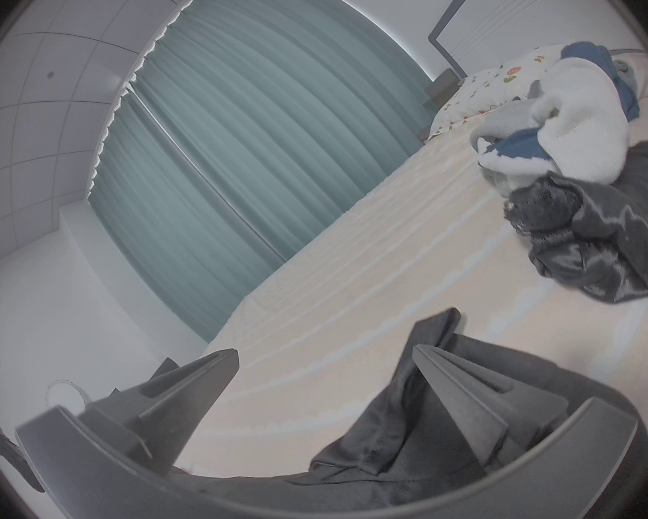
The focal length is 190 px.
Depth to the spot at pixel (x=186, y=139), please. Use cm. 116.0 cm
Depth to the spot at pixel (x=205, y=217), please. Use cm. 141.9 cm
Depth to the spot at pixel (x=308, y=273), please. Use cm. 60.3 cm
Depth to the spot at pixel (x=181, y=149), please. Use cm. 119.2 cm
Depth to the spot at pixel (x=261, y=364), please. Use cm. 33.7 cm
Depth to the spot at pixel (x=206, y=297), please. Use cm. 176.7 cm
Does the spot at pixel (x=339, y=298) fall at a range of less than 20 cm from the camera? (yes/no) no
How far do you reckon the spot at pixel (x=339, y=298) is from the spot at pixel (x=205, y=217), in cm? 154.3 cm
